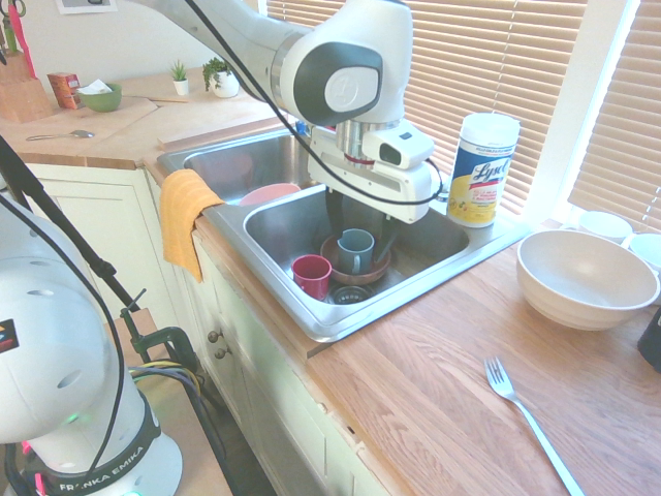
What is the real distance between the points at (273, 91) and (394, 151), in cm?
15.4
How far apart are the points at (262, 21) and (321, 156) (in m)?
0.191
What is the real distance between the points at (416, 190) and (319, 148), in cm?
16.2
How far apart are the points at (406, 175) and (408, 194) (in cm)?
3.0
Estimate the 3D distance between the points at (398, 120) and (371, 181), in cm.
8.7
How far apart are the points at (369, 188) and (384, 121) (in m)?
0.098
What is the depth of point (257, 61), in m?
0.439
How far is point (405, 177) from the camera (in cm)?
50.0
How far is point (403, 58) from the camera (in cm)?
44.9
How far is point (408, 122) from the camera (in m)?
0.518
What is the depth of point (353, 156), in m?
0.530
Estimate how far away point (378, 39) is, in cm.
42.4
